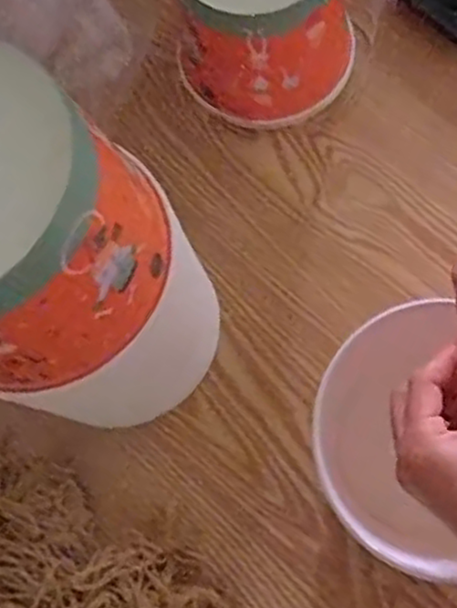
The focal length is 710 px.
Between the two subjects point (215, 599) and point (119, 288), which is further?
point (215, 599)

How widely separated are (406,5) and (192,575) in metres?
0.527

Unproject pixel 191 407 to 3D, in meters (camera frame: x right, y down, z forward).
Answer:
(-0.029, 0.081, 0.582)

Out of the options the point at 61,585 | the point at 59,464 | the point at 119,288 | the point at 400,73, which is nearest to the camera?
the point at 119,288

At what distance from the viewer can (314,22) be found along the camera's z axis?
550mm

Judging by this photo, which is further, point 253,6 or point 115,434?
point 115,434

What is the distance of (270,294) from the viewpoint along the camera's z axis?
23.65 inches

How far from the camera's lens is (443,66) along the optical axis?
0.632 meters

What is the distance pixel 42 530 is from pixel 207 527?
0.119 meters

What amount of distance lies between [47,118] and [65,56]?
360 millimetres

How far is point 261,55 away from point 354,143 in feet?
0.407

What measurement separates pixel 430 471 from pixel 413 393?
4.1 centimetres

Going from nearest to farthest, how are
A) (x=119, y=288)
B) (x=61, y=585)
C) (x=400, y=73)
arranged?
(x=119, y=288), (x=61, y=585), (x=400, y=73)

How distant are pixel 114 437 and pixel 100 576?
0.106 metres

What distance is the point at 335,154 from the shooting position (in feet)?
2.052

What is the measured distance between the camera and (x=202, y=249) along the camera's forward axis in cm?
61.8

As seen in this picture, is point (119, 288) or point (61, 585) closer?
point (119, 288)

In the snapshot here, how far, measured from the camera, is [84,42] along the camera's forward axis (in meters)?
0.638

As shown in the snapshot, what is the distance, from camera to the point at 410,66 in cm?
63.8

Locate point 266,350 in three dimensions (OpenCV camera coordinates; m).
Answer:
(0.032, 0.038, 0.588)

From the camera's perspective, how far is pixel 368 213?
61.0cm

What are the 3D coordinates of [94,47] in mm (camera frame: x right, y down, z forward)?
(-120, -231, 642)

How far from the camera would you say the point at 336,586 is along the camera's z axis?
533 millimetres
